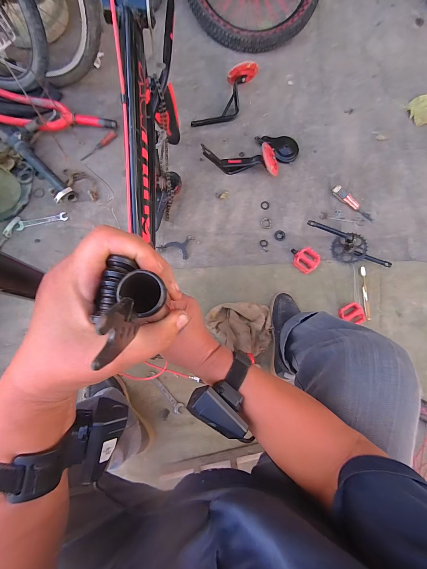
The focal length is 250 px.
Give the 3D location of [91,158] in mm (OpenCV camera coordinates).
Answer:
(-396, -410, 825)

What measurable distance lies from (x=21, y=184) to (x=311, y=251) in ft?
3.112

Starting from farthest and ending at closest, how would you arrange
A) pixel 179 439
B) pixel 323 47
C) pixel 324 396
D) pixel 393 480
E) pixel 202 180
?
pixel 323 47 → pixel 202 180 → pixel 179 439 → pixel 324 396 → pixel 393 480

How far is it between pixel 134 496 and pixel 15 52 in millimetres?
1217

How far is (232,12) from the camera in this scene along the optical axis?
2.933ft

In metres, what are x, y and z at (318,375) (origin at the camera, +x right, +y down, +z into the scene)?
(0.166, 0.142, 0.399)

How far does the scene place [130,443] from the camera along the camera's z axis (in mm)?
632

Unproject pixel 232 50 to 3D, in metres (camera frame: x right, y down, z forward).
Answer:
(0.068, -0.842, 0.915)

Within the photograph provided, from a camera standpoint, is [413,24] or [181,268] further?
[413,24]

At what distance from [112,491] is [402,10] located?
1.747 meters

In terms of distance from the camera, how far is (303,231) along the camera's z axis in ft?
2.906

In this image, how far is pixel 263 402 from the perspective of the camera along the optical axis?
299mm

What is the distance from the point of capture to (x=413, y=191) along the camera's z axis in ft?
3.087

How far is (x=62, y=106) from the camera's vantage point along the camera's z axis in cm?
78.8

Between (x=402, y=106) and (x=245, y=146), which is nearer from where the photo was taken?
(x=245, y=146)

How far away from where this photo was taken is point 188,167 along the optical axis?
34.04 inches

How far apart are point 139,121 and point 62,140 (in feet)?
1.932

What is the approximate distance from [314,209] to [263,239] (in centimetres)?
22.8

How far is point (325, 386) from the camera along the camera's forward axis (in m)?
0.373

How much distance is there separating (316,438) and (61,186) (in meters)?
0.894

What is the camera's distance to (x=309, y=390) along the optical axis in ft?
1.327

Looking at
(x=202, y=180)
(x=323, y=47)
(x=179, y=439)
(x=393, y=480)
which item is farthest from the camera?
(x=323, y=47)

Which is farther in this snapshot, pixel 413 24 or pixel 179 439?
pixel 413 24
